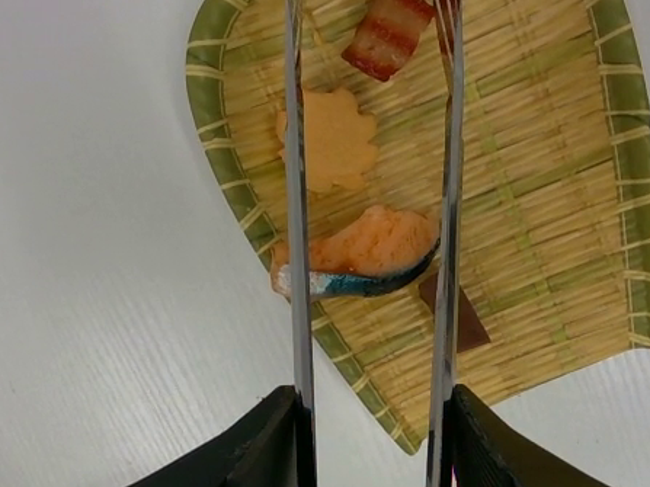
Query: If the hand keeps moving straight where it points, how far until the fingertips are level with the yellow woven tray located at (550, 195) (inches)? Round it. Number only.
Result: 5
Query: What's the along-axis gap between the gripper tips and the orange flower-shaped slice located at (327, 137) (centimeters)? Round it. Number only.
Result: 12
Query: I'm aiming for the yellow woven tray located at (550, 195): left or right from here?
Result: right
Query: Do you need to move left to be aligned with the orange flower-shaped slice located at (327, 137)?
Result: yep
